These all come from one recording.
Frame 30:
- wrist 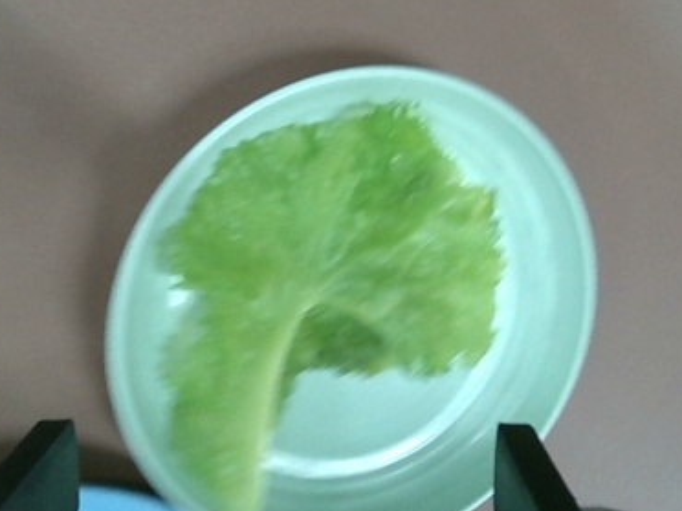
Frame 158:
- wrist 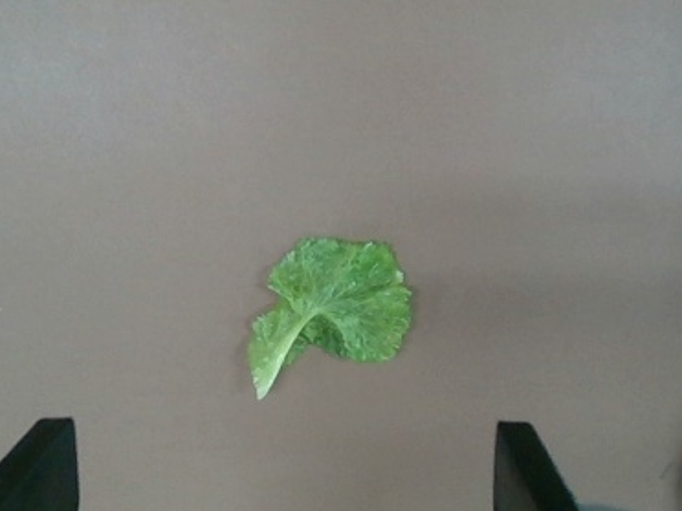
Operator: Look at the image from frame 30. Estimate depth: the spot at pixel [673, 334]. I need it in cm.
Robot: Approximately 36.4 centimeters.
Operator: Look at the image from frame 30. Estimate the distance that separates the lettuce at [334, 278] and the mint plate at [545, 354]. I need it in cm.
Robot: Approximately 10.9 centimeters.
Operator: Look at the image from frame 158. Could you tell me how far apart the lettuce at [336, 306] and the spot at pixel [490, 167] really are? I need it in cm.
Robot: Somewhere around 18.9 centimeters.
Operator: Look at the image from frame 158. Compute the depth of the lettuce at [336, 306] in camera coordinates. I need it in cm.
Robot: Depth: 64.5 centimeters.
